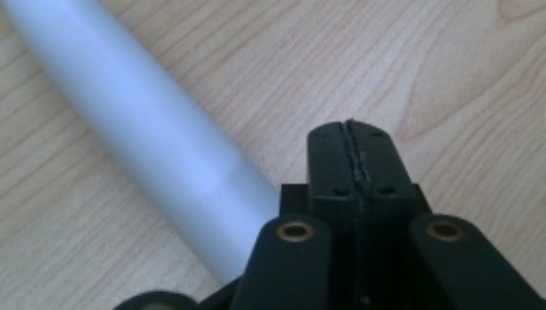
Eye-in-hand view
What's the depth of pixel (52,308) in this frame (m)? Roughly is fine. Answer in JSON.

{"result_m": 0.12}

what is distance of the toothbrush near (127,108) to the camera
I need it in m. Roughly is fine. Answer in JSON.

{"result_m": 0.12}

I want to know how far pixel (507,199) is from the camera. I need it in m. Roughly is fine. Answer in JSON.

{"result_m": 0.13}

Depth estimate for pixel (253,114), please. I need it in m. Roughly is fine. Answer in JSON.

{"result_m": 0.13}

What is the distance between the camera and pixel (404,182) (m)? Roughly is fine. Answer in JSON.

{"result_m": 0.08}

